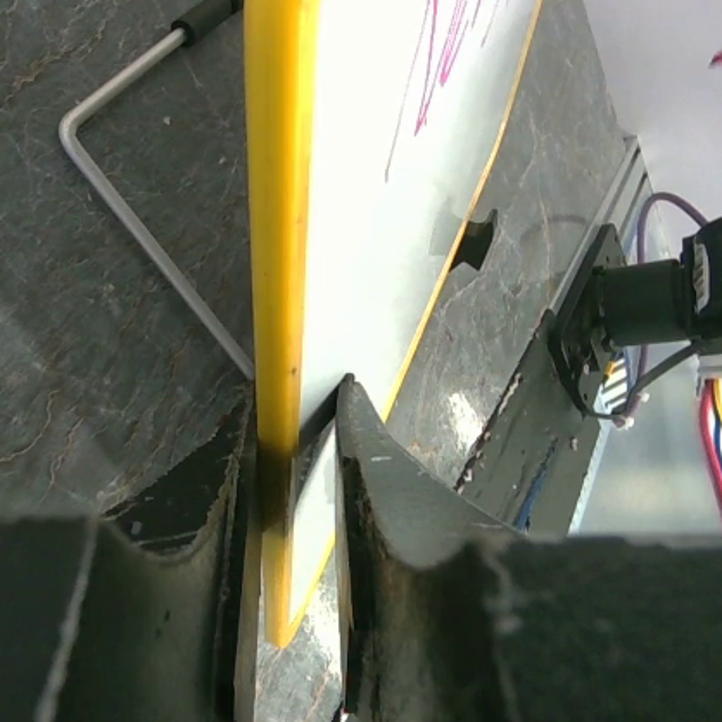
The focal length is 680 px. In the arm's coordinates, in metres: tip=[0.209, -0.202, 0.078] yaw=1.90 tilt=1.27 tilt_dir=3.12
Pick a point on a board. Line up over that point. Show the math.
Board: at (392, 7)
Where the gripper would land: (113, 422)
Offset right in the image ≈ -0.044 m, ignoring height (the point only appears right of the landing spot because of the viewpoint)
Offset up in the image ≈ 0.045 m
Image right, in the arm's axes = (cos(yaw), sin(yaw)) = (cos(1.90), sin(1.90)) = (-0.323, 0.946)
Image up, in the arm's axes = (-sin(yaw), cos(yaw)) = (-0.946, -0.323)
Move = offset right · image right + offset up · image up = -0.044 · (-0.323, 0.946) + 0.045 · (-0.946, -0.323) = (-0.028, -0.056) m
Target = tip + move = (0.209, -0.202) + (-0.028, -0.056) = (0.181, -0.258) m
Distance to move = √((-0.028)² + (-0.056)²) = 0.063 m
Lined up already (within 0.02 m)? 0.063 ≥ 0.02, so no
